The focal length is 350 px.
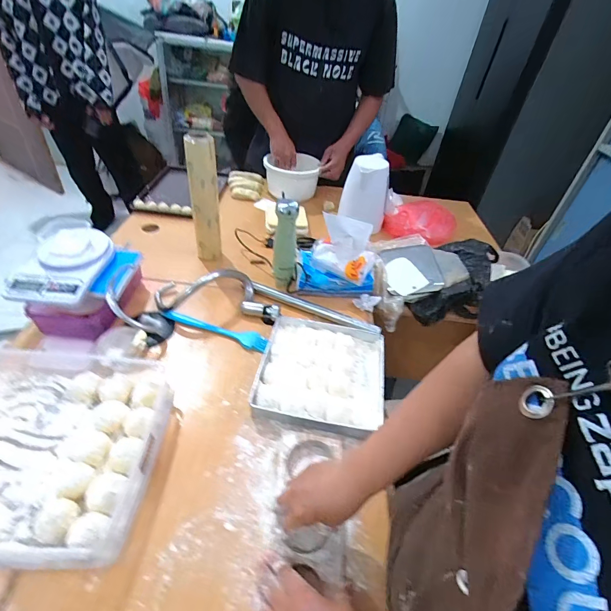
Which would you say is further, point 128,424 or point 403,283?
point 403,283

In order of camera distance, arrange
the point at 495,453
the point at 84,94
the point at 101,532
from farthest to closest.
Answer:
the point at 84,94 → the point at 101,532 → the point at 495,453

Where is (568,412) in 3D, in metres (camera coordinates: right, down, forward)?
(0.141, 0.058, 0.188)

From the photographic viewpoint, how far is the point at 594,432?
0.180 meters

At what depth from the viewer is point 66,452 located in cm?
52.2

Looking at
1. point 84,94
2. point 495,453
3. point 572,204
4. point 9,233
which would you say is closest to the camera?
point 495,453

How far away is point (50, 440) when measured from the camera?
536 millimetres

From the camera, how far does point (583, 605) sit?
157mm

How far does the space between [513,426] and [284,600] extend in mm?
340

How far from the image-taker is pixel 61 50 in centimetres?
148.1

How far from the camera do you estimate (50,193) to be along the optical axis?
7.555 ft

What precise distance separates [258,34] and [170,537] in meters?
1.271

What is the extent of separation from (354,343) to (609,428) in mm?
564

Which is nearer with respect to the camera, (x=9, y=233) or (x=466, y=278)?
(x=466, y=278)

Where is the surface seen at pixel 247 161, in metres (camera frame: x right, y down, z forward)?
(-0.255, -0.639, 1.554)

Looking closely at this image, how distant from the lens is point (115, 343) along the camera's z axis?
65.6 cm

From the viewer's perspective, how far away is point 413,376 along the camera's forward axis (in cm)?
120.5

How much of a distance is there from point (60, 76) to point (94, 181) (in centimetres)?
58.5

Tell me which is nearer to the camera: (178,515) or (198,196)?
(178,515)

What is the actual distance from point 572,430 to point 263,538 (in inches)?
16.87

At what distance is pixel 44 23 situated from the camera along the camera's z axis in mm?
1413

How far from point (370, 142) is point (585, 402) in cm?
213.1

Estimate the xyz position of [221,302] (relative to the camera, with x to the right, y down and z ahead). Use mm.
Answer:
(-194, -6, 806)
